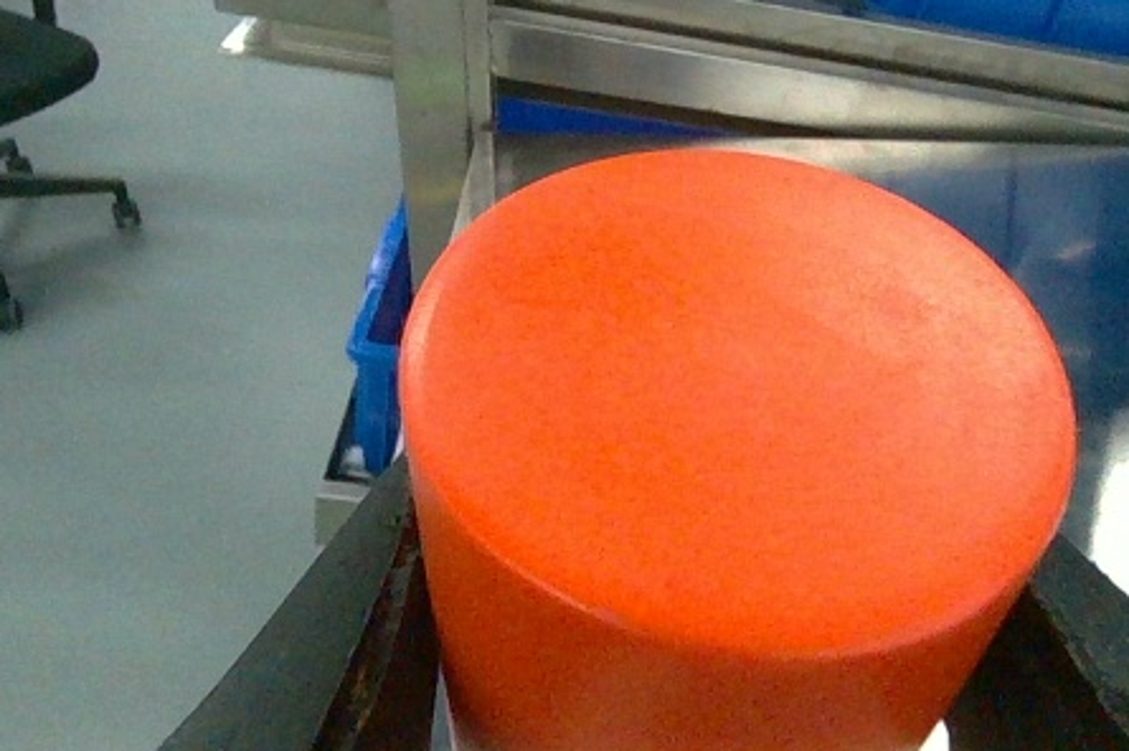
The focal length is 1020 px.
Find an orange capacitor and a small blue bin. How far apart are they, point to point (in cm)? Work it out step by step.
Orange capacitor: pixel (737, 417), depth ≈ 6.4 cm
Small blue bin: pixel (386, 295), depth ≈ 101.7 cm
Offset in the image plane ≈ 21.8 cm
Depth offset = 101.7 − 6.4 = 95.3 cm
Total distance = √(offset in the image plane² + depth offset²) = √(21.8² + 95.3²) = 97.8 cm
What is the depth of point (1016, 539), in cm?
6.2
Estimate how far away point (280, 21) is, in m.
0.744
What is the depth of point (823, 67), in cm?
70.6
